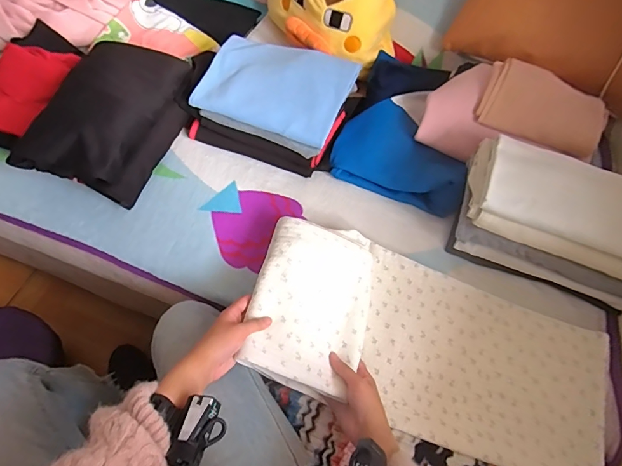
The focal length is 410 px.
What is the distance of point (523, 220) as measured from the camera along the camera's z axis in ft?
1.960

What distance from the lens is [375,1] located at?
780mm

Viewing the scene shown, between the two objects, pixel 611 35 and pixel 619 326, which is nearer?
pixel 619 326

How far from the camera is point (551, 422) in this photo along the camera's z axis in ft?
1.946

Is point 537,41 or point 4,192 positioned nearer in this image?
point 4,192

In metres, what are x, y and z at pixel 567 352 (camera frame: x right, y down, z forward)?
(0.373, 0.175, 0.624)

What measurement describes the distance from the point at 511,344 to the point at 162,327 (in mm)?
523

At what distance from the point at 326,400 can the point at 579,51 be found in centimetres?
77.3

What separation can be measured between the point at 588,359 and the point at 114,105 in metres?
0.816

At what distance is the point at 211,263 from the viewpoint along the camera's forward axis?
0.670 m

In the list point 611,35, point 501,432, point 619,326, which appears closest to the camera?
point 501,432

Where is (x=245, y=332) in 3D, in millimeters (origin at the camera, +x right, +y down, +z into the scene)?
(-85, 128, 518)

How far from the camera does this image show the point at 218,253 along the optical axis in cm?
67.8

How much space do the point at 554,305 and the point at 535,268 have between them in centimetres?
6.4

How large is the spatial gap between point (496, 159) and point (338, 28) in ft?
1.315

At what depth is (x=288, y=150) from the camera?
73.4 cm

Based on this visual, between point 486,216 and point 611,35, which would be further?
point 611,35

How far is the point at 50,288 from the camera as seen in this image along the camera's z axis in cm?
101.3

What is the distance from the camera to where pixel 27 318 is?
83.3 cm

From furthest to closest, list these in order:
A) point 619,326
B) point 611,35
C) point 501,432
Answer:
point 611,35
point 619,326
point 501,432

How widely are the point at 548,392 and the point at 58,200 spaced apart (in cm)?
84.7

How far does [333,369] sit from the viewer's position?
1.870ft

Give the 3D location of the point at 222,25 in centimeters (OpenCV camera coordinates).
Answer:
(-21.7, -50.4, 96.9)
